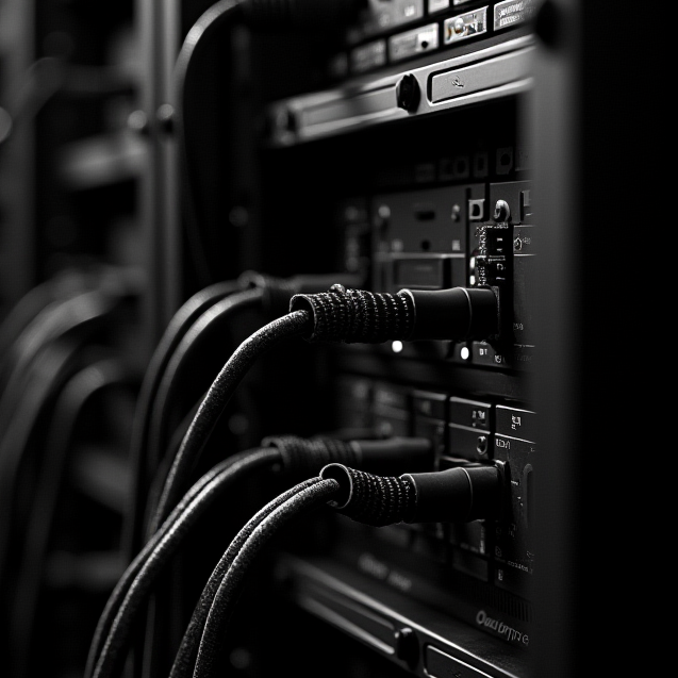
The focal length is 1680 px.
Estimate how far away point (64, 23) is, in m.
0.939
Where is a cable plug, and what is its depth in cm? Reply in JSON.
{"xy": [401, 314], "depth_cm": 58.0}
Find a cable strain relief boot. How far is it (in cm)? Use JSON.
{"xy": [356, 315], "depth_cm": 57.6}
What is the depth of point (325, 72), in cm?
69.4
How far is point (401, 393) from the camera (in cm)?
65.4
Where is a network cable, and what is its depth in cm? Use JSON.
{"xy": [253, 14], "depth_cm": 65.6}
